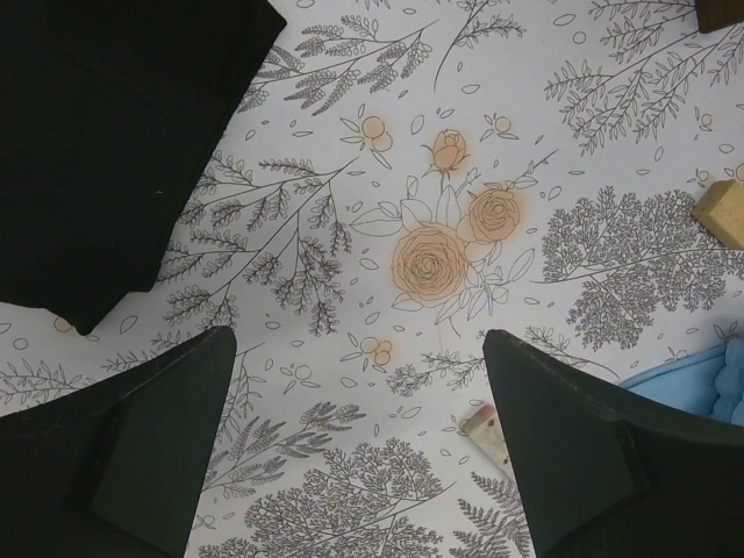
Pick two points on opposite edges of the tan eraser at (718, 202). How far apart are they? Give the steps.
Real size ~ 3.0 cm
Edges: (718, 181), (718, 238)
Size in the image = 238 - 181 = 57 px
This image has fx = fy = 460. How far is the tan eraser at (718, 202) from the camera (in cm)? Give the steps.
Depth = focal length * real size / size in the image = 460 * 3.0 / 57 = 24.2 cm
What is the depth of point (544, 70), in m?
0.219
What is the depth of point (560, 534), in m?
0.094
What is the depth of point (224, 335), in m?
0.143
